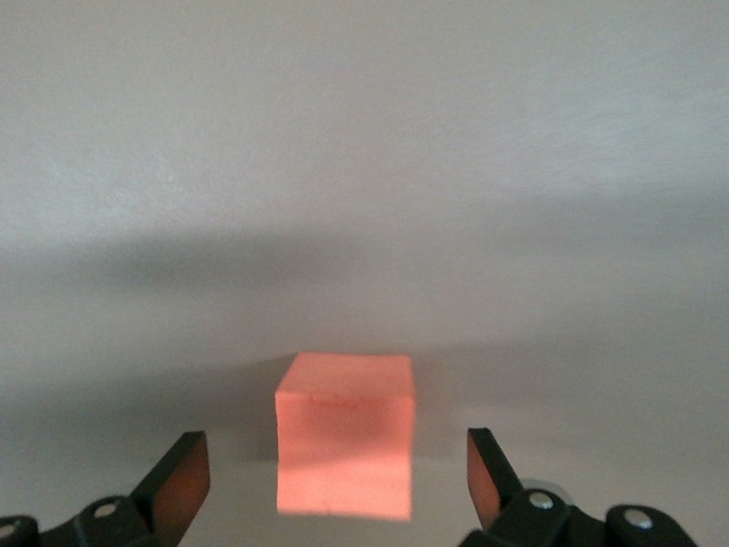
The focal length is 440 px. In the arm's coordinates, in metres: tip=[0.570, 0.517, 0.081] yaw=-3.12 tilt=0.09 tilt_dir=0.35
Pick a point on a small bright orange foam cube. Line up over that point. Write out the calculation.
Small bright orange foam cube: pixel (345, 435)
Spot straight below the gripper: (346, 408)
Offset right in the image ≈ 0.000 m
Offset up in the image ≈ -0.013 m
Image right, in the arm's axes = (cos(yaw), sin(yaw)) = (cos(-3.12), sin(-3.12)) = (-1.000, -0.022)
Image up, in the arm's axes = (-sin(yaw), cos(yaw)) = (0.022, -1.000)
Move = offset right × image right + offset up × image up = 0.000 × (-1.000, -0.022) + (-0.013) × (0.022, -1.000) = (0.000, 0.013) m
Goal = tip + move = (0.570, 0.517) + (0.000, 0.013) = (0.570, 0.530) m
Length of the move = √(0.000² + 0.013²) = 0.013 m
Lined up already (within 0.02 m)? 0.013 < 0.02, so yes
